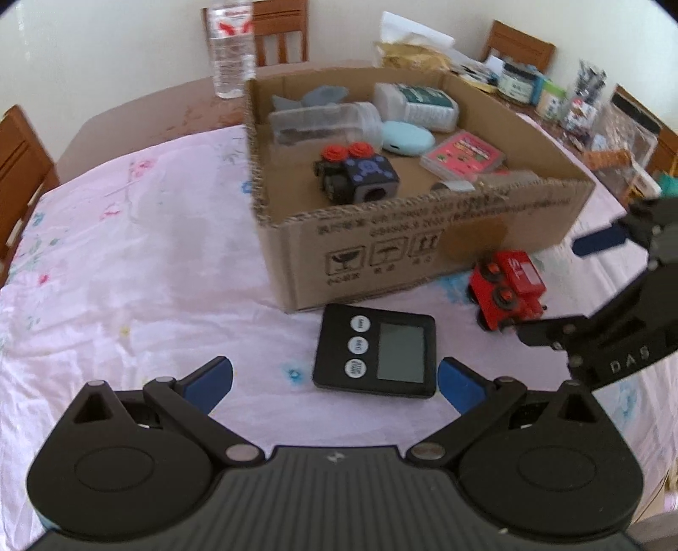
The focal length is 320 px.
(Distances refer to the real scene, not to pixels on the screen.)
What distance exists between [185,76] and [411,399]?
130.6 cm

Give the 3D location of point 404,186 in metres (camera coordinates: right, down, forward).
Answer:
(0.057, -0.081, 0.246)

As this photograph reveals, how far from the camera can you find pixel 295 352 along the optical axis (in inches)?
6.97

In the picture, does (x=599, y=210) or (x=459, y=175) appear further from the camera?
(x=599, y=210)

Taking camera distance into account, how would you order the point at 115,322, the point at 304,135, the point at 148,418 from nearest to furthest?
the point at 148,418 → the point at 115,322 → the point at 304,135

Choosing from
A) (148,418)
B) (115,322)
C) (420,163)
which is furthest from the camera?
(420,163)

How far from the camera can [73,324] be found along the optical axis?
0.565ft

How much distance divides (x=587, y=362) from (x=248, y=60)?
0.515m

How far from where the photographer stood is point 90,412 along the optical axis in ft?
0.210

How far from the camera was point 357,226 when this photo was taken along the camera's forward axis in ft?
0.468

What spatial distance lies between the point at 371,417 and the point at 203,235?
17.6cm

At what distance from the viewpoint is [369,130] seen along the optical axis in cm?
23.4

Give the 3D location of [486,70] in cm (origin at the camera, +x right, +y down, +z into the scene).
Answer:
(34.3, -48.5, 53.3)

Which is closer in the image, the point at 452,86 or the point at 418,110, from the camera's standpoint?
the point at 418,110

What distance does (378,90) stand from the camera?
29.4cm

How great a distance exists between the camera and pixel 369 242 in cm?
15.5

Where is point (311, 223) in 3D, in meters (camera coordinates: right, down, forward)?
(-0.010, -0.026, 0.133)

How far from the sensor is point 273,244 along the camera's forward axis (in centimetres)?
13.7

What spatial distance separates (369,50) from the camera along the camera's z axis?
1.075 meters

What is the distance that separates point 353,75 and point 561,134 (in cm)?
40.1

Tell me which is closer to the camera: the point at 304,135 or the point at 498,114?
the point at 304,135

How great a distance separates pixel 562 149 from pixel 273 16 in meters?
1.039

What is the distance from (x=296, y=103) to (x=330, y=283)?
0.632 feet
